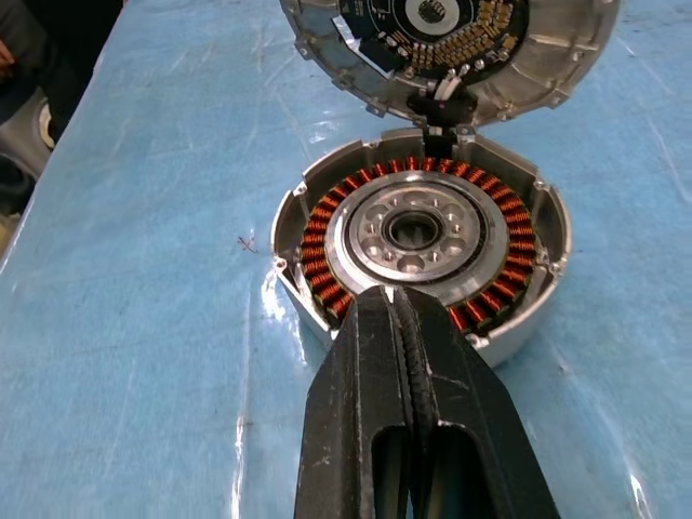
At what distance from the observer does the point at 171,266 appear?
194 millimetres

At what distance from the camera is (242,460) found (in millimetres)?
141

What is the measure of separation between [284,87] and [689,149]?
0.695ft

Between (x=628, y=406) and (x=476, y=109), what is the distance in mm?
107

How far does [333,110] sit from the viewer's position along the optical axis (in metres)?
0.24

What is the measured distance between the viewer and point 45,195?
0.24 m

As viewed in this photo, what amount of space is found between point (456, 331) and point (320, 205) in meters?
0.09

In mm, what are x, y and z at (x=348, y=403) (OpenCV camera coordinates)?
(1, 21, 64)

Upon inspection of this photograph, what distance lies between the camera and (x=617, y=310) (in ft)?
0.48

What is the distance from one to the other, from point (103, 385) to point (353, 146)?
0.13m

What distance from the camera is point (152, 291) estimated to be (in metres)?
0.19

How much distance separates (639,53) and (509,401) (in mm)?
254

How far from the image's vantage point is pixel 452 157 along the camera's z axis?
0.531ft

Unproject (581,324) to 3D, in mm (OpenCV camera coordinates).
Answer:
(83, 22, 146)

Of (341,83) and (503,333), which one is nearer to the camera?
(503,333)

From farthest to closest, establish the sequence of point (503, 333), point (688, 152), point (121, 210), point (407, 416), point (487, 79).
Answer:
point (121, 210)
point (688, 152)
point (487, 79)
point (503, 333)
point (407, 416)

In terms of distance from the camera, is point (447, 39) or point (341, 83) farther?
point (341, 83)

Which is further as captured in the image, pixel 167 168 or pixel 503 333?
pixel 167 168

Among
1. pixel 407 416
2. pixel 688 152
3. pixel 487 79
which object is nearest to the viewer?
pixel 407 416

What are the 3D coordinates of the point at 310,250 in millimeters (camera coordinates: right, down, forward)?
(-10, -3, 149)

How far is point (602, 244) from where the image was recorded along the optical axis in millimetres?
163

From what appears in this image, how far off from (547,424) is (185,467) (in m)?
0.12

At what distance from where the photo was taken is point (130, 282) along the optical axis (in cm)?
19.3
